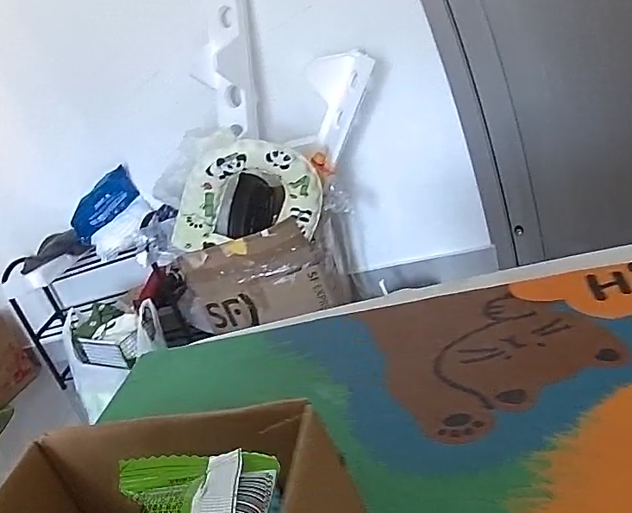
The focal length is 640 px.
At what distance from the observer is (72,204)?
2.11m

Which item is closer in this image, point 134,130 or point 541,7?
point 541,7

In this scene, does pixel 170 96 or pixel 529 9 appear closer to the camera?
pixel 529 9

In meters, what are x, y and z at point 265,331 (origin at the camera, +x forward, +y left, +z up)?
(0.556, 0.043, -0.065)

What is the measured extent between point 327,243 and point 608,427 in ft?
4.82

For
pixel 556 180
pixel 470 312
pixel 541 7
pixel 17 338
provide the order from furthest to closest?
pixel 17 338, pixel 556 180, pixel 541 7, pixel 470 312

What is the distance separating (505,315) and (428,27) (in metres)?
1.44

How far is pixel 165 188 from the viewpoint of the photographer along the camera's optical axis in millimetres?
1719

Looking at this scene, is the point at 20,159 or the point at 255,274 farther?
the point at 20,159

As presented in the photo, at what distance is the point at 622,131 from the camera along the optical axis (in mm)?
1726

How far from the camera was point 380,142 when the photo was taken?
186.8 centimetres

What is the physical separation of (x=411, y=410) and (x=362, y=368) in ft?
0.22

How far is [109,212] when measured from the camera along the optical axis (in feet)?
6.54

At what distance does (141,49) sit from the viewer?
184.0cm

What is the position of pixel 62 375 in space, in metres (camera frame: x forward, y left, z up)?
(2.251, 0.945, -0.431)

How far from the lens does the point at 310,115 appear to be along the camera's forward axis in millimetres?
1837

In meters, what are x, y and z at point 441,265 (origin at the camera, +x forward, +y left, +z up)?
(2.005, -0.392, -0.021)

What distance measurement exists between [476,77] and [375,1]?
1.125ft

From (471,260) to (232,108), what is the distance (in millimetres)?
848

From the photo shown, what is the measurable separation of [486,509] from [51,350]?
88.11 inches

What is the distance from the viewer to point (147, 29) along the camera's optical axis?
181.0cm

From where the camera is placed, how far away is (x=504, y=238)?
193.4cm

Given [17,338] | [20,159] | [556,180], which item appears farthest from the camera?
[17,338]
